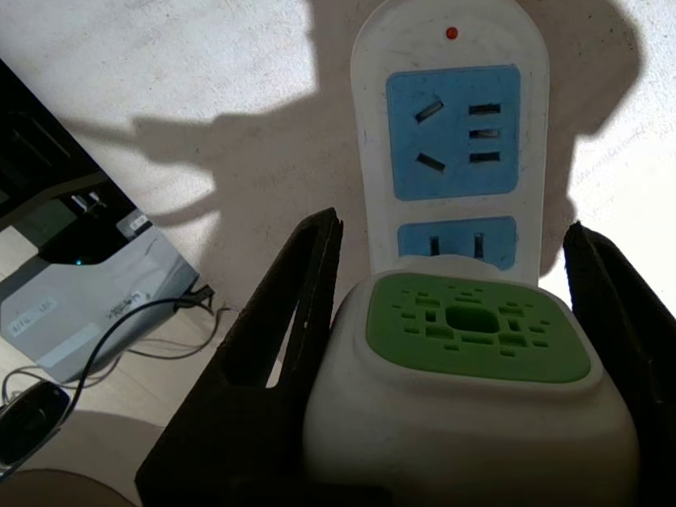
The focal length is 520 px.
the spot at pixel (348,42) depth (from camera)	0.166 meters
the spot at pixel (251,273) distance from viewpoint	0.213 meters
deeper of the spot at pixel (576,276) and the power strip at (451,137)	the power strip at (451,137)
